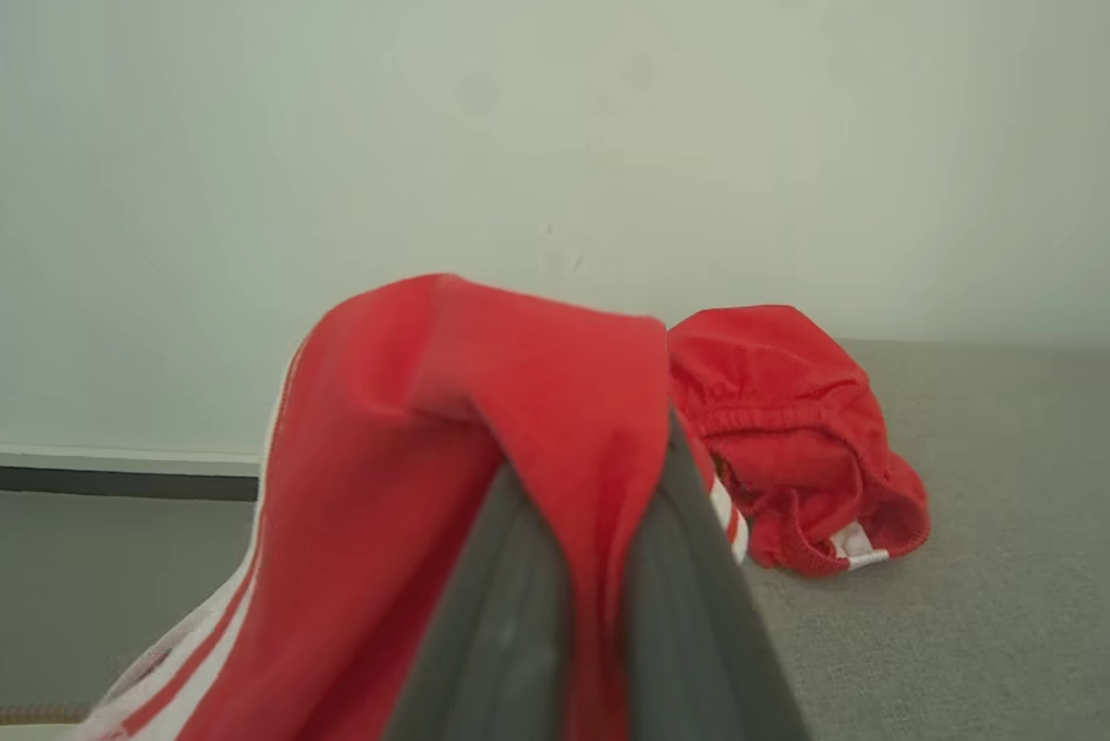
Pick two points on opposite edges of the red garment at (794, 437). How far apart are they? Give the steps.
Real size ≈ 16.5 cm
Opposite edges: (728, 309), (860, 564)
Apparent size = √((860 − 728)² + (564 − 309)²) = 287 px
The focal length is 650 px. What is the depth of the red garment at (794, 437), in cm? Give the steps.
Depth = focal length × real size / apparent size = 650 × 16.5 / 287 = 37.4 cm
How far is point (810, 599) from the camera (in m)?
0.331
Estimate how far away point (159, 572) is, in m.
0.695
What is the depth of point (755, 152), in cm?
64.7
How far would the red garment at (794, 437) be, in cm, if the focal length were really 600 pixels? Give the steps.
Depth = focal length × real size / apparent size = 600 × 16.5 / 287 = 34.5 cm
